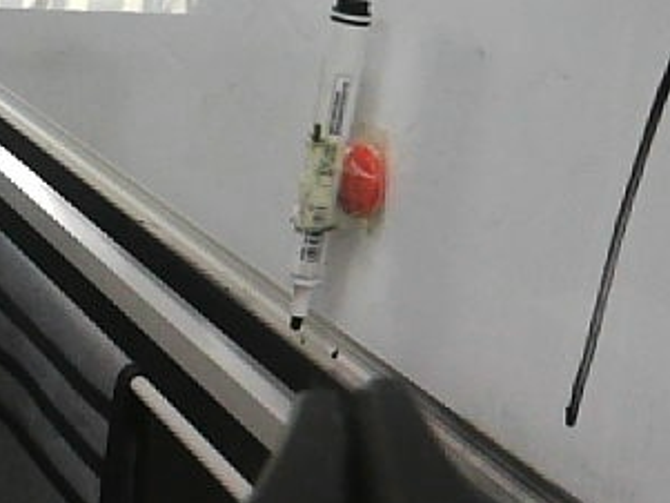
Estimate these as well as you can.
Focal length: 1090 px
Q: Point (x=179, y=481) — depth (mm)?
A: 612 millimetres
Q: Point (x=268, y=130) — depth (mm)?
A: 483 millimetres
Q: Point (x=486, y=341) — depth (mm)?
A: 380 millimetres
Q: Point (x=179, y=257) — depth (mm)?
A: 563 millimetres
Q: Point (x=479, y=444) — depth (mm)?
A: 389 millimetres
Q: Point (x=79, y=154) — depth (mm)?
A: 657 millimetres
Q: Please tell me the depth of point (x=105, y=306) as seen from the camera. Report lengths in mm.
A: 654 millimetres
